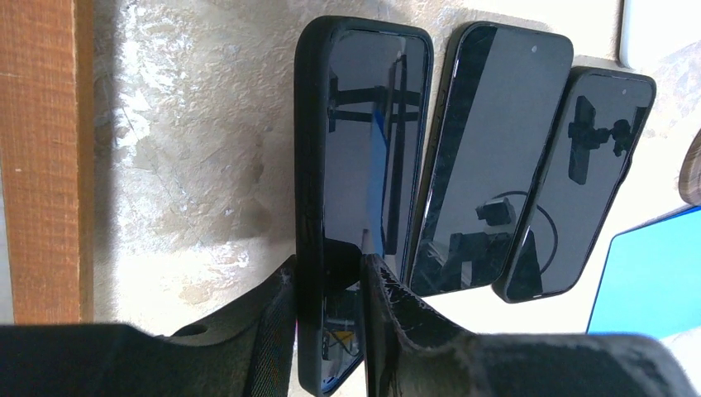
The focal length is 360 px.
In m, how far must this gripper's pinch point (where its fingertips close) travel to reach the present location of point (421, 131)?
0.07

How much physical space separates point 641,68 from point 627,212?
112 mm

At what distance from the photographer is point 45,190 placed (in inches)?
4.04

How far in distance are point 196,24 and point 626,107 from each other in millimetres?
228

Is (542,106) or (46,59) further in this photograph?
(542,106)

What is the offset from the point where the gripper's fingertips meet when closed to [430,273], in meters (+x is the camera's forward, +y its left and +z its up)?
(0.054, -0.050, -0.016)

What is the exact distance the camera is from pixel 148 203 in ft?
0.45

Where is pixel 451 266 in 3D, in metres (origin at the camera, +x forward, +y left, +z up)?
(0.206, -0.056, -0.038)

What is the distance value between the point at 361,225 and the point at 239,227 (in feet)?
0.18

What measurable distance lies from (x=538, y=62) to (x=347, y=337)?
6.15 inches

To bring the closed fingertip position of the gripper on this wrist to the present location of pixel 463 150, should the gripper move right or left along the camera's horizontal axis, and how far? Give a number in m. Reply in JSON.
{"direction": "right", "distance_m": 0.060}

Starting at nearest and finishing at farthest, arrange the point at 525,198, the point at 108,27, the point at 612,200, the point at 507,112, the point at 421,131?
1. the point at 108,27
2. the point at 421,131
3. the point at 507,112
4. the point at 525,198
5. the point at 612,200

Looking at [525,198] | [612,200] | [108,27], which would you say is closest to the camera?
[108,27]

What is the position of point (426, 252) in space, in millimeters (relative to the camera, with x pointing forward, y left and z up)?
(194, -39, -28)

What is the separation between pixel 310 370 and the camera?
145 mm

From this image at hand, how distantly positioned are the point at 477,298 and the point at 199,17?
0.728ft

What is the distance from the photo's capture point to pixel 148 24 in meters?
0.12

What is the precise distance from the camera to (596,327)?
321mm

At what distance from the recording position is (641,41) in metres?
0.19

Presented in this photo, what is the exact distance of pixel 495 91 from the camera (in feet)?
0.55

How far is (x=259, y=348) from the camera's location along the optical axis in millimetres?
70

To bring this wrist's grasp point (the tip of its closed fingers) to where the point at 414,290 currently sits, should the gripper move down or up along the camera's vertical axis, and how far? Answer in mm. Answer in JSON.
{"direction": "down", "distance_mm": 26}

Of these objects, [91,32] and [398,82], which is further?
[398,82]

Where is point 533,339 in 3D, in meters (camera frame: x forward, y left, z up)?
(0.033, -0.017, -0.013)

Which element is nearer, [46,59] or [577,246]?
[46,59]

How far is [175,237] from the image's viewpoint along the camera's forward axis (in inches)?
5.78

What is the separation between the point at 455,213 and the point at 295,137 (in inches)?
4.14
